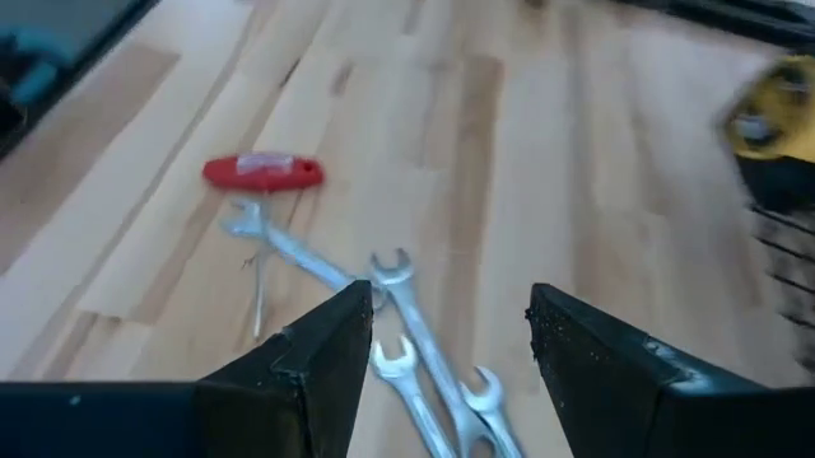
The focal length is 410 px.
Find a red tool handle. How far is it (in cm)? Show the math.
Pixel: (261, 172)
Opposite edges: (203, 172), (322, 172)
Span in the image = 322 - 203 = 119 px
True span ~ 7.8 cm
Distance = focal length * true span / span in the image = 410 * 7.8 / 119 = 26.9 cm
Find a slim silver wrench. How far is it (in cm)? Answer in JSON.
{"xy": [395, 279], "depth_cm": 26.0}
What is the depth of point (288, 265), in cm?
25.7
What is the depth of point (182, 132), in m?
0.30
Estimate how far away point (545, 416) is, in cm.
23.6
